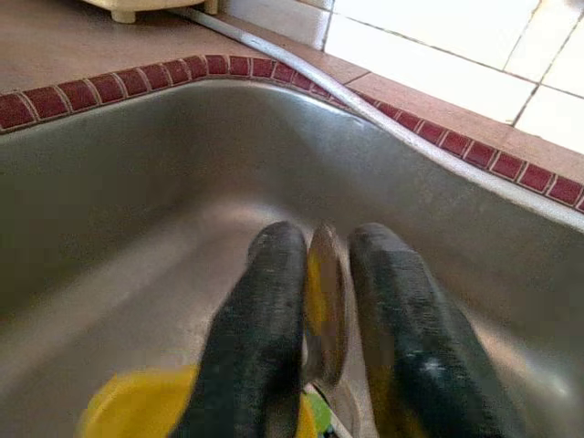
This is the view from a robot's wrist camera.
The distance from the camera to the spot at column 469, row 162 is 27 centimeters.
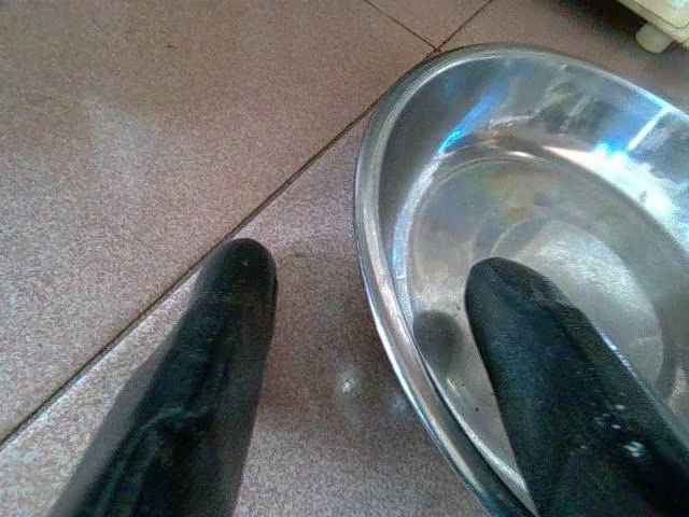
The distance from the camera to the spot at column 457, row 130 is 16 centimeters.
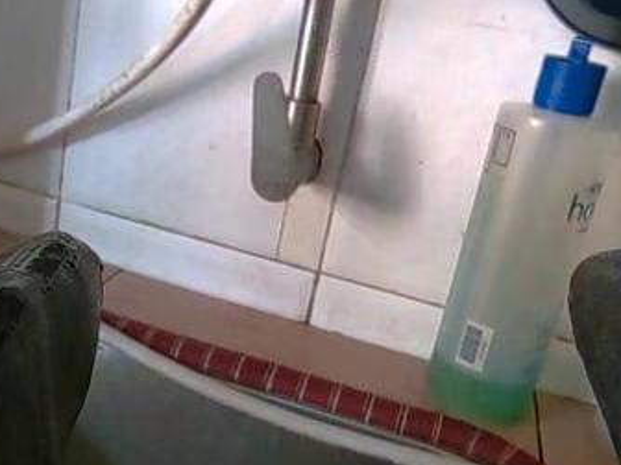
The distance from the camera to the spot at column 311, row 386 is 44 centimeters.
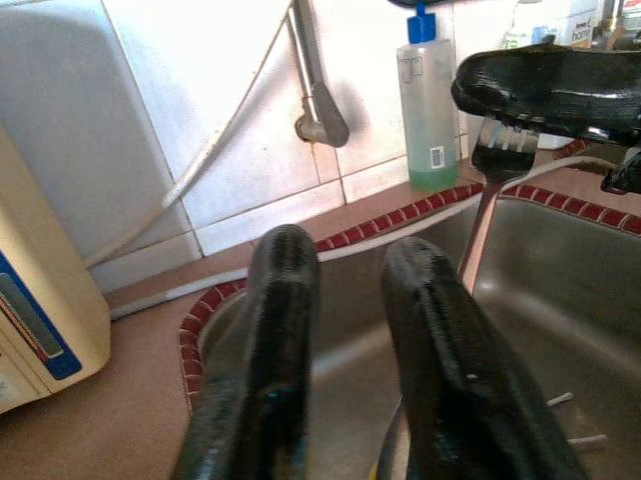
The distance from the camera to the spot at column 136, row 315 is 40 centimeters.
